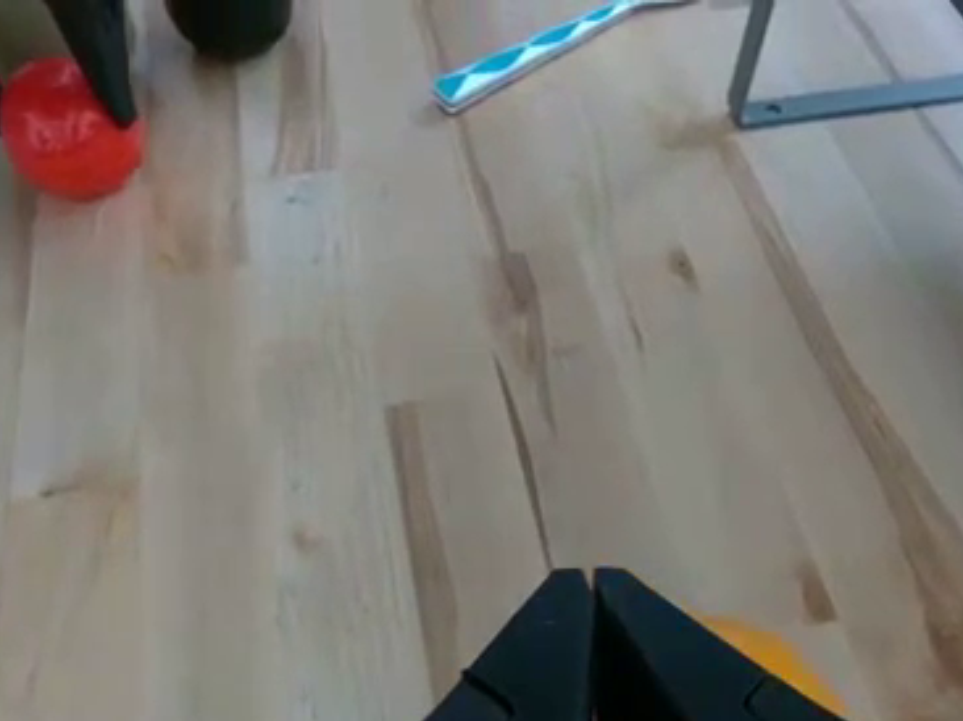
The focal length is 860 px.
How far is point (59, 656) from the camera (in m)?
0.27
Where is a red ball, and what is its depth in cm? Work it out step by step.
Pixel: (74, 156)
Edges: (26, 179), (94, 99)
Apparent size = √((94 − 26)² + (179 − 99)²) = 105 px
Physical size ≈ 4.2 cm
Depth = focal length × physical size / apparent size = 860 × 4.2 / 105 = 34.4 cm
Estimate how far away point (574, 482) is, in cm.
29.8
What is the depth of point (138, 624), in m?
0.27
